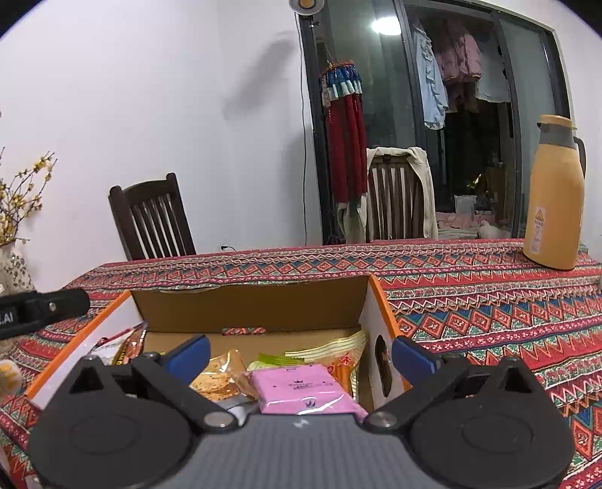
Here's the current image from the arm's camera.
### the depth at the cardboard box near (248, 307) (centimetres)? Don't guess: give n/a if it isn't shown.
Approximately 33.3 centimeters

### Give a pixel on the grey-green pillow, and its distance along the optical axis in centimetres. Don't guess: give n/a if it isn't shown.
n/a

### How far is the pink packet from me, looking through this camera (centimetres)? Don't guess: give n/a if it isn't shown.
Approximately 18.2 centimeters

### Locate the patterned desk with one point. Don't guess: give n/a if it isn't shown.
(489, 301)

